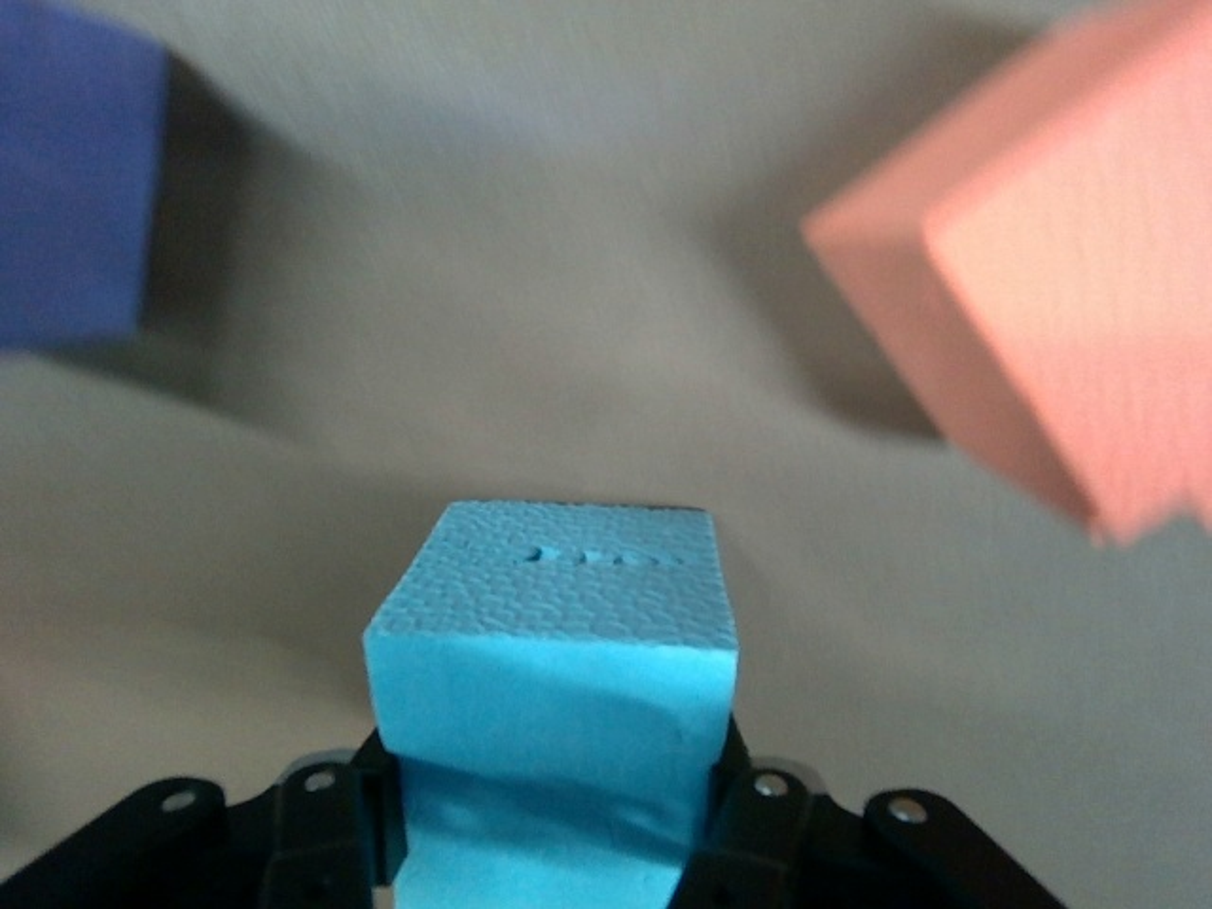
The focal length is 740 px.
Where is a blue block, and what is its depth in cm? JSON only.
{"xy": [553, 642], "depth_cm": 11.6}
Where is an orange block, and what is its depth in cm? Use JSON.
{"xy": [1019, 256], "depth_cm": 8.9}
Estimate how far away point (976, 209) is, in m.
0.088
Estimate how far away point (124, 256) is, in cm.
14.8
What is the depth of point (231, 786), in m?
0.195
